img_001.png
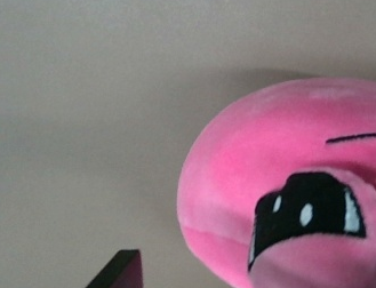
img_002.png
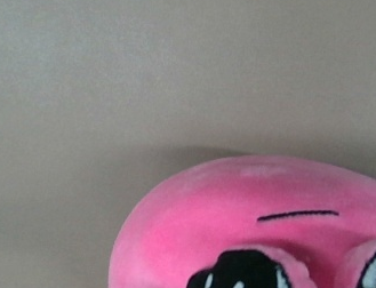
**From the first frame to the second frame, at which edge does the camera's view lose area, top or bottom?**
Bottom.

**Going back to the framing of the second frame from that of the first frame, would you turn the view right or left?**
Right.

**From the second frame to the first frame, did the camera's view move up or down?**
Down.

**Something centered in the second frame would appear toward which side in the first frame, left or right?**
Right.

